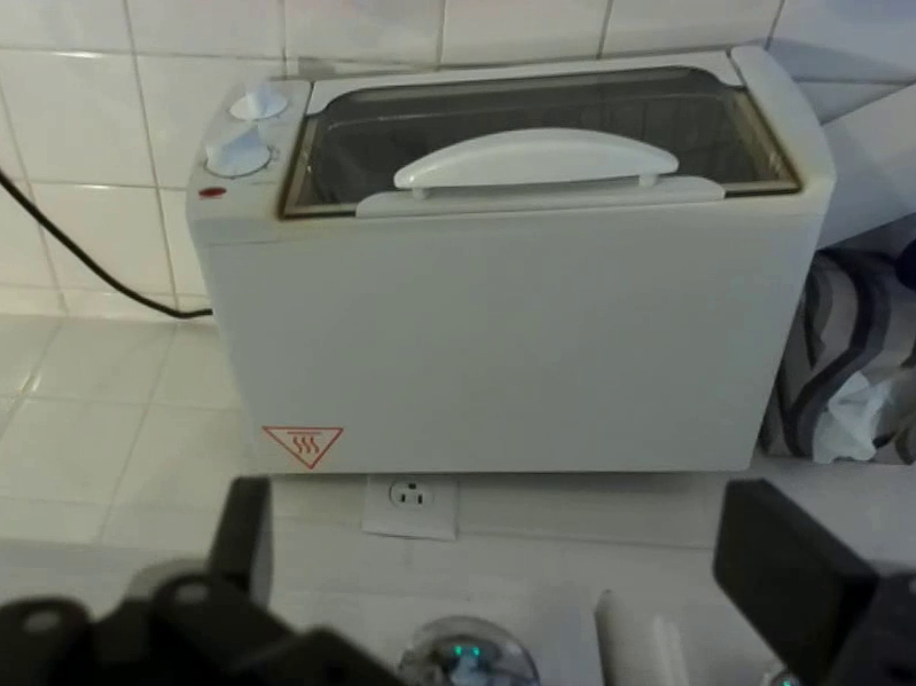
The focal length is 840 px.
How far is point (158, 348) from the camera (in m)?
0.787
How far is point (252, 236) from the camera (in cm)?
48.9
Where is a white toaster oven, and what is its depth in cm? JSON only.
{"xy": [514, 333], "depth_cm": 52.2}
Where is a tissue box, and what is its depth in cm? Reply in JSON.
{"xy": [881, 368], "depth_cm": 61.0}
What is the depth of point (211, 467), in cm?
67.9
